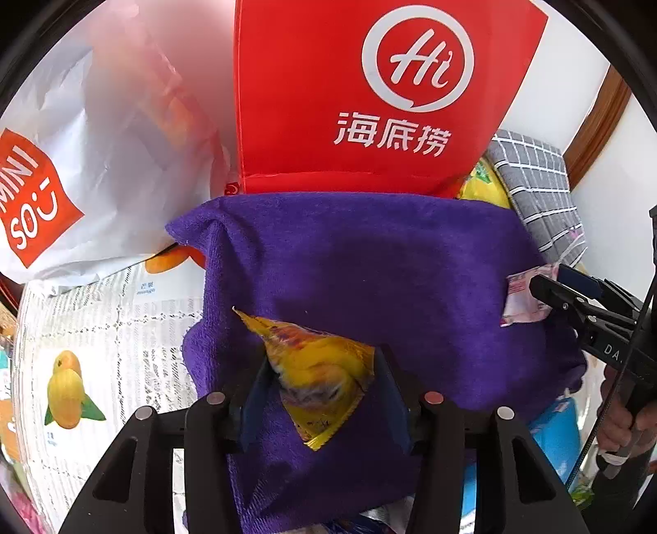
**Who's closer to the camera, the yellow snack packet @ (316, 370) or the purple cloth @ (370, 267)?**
yellow snack packet

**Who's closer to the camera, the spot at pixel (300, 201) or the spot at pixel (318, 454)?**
spot at pixel (318, 454)

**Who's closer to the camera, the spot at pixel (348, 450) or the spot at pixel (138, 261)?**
spot at pixel (348, 450)

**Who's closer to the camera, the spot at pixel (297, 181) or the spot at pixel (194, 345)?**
spot at pixel (194, 345)

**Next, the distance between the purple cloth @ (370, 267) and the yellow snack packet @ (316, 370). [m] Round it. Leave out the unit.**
0.12

